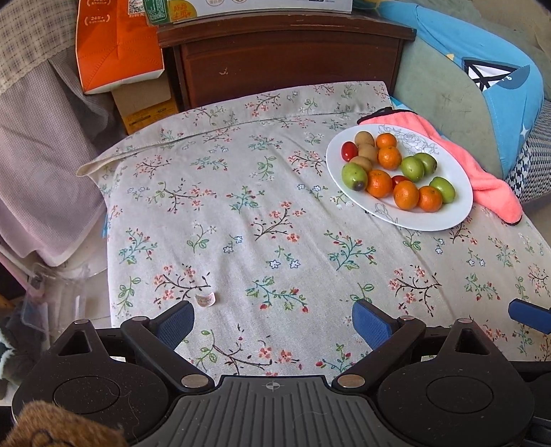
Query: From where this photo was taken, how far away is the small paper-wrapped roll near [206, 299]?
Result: 22.3 cm
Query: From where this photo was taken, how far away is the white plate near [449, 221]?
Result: 25.6 cm
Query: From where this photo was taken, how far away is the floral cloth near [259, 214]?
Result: 28.5 cm
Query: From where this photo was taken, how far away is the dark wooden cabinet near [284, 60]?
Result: 40.6 cm
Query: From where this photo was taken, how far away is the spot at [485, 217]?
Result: 28.3 cm
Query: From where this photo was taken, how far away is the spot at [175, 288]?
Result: 22.9 cm
